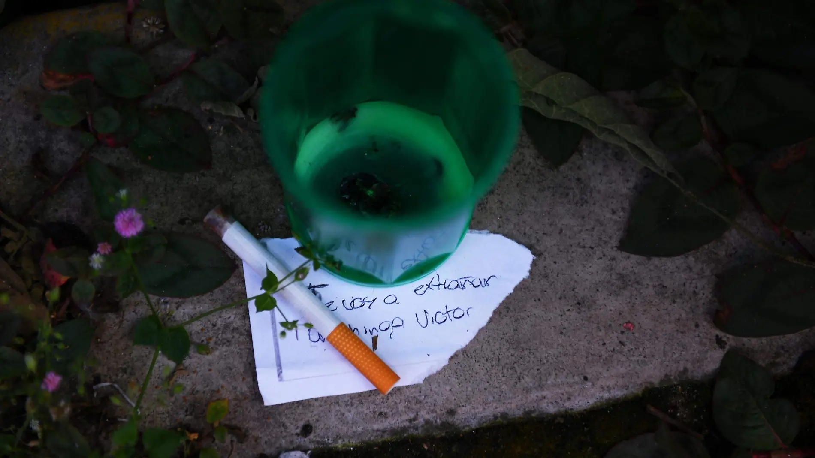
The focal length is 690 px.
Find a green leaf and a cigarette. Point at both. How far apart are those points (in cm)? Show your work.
Green leaf: pixel (583, 108), depth ≈ 21.5 cm
Cigarette: pixel (303, 301), depth ≈ 21.1 cm
Gap in the image plane ≈ 10.4 cm
Depth gap = 21.5 - 21.1 = 0.4 cm
Straight-line distance = sqrt(gap in the image plane^2 + depth gap^2) = sqrt(10.4^2 + 0.4^2) = 10.4 cm
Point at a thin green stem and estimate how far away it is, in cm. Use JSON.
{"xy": [243, 300], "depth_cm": 20.3}
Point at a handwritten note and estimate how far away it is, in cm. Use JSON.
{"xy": [383, 317], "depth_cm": 22.0}
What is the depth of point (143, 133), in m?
0.211
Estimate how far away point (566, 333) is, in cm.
22.5
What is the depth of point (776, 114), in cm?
21.4
